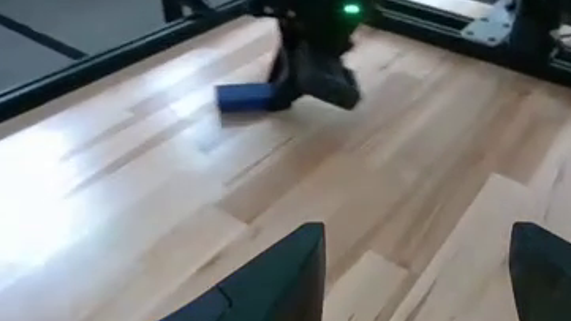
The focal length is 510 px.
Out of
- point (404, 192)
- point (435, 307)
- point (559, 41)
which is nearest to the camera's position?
point (435, 307)

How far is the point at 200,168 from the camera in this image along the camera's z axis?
18.14 inches

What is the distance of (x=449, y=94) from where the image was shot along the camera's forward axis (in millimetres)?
547

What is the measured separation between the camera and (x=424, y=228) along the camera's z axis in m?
0.390

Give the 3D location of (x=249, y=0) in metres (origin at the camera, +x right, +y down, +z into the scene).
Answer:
(-0.028, -0.133, 0.436)

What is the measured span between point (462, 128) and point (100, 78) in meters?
0.389

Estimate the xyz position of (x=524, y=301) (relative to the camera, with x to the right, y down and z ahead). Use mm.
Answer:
(45, 27, 91)

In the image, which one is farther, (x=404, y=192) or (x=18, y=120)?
(x=18, y=120)

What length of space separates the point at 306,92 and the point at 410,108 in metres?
0.145

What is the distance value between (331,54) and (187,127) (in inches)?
6.14

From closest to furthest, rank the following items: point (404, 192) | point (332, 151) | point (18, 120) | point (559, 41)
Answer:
point (404, 192) < point (332, 151) < point (18, 120) < point (559, 41)

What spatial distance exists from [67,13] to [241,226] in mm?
2852

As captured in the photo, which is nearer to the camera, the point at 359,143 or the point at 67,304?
the point at 67,304

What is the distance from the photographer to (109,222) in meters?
0.415

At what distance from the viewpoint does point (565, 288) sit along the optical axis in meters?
0.075

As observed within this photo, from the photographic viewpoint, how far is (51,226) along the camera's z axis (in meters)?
0.414

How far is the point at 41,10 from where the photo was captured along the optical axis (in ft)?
9.667

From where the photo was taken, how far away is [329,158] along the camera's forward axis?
465 mm

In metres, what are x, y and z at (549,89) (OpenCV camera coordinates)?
(0.305, -0.083, 0.551)

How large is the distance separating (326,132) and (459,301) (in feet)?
0.718

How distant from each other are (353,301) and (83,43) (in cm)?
258.4

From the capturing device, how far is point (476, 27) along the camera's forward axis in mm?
626

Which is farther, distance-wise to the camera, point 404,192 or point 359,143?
point 359,143
